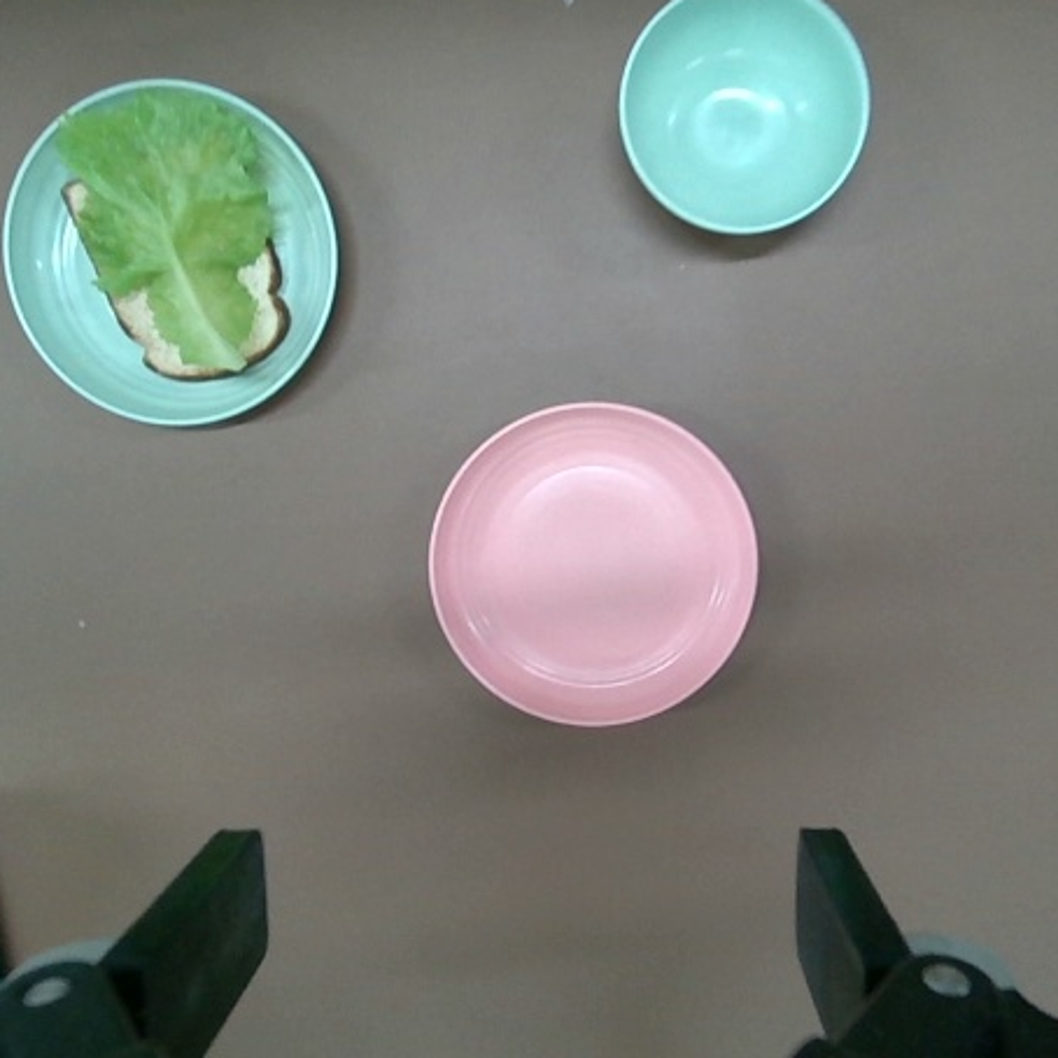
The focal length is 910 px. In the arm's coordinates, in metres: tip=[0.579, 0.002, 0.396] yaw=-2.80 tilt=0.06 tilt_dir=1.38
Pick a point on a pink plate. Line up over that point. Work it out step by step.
Pink plate: pixel (595, 551)
Where the gripper would land: (594, 516)
Error right in the image ≈ 0.001 m
Error up in the image ≈ -0.022 m
Image right, in the arm's axes = (cos(yaw), sin(yaw)) = (cos(-2.80), sin(-2.80)) = (-0.942, -0.335)
Image up, in the arm's axes = (-sin(yaw), cos(yaw)) = (0.335, -0.942)
Move = error right × image right + error up × image up = 0.001 × (-0.942, -0.335) + (-0.022) × (0.335, -0.942) = (-0.008, 0.020) m
Goal = tip + move = (0.579, 0.002) + (-0.008, 0.020) = (0.571, 0.022) m
Length of the move = √((-0.008)² + 0.020²) = 0.022 m
Lined up before the move (within 0.02 m)? 0.022 ≥ 0.02, so no
